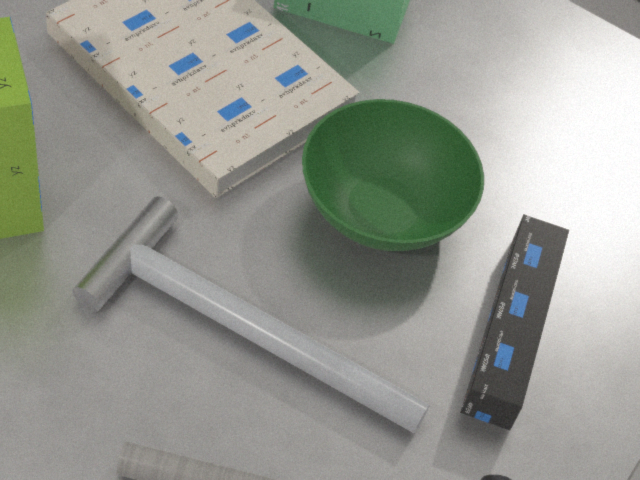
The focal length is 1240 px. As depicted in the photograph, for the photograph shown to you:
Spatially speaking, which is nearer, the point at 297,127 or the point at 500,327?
the point at 500,327

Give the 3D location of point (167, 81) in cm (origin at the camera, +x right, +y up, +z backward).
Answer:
(-13.5, 14.1, -110.5)

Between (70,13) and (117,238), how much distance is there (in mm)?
254

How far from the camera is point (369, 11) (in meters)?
1.181

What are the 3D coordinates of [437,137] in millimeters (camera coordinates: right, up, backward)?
(103, 90, -1090)

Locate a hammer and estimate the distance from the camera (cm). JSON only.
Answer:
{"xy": [235, 314], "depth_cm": 97.4}

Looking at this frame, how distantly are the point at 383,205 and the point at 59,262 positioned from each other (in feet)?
0.919

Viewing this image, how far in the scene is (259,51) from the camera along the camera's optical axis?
1.141m

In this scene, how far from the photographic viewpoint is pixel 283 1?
1.203m

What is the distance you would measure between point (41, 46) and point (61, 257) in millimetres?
239

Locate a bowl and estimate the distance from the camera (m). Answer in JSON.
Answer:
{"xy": [392, 174], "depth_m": 1.102}

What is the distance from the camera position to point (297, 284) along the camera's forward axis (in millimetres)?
1026

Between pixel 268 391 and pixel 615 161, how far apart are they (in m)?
0.411

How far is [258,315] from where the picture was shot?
974 millimetres

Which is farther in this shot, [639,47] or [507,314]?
[639,47]

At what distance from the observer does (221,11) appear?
116.5cm

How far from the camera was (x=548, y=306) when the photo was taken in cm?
99.6

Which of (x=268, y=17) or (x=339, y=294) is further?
(x=268, y=17)

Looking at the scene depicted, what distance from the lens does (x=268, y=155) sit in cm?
108.8
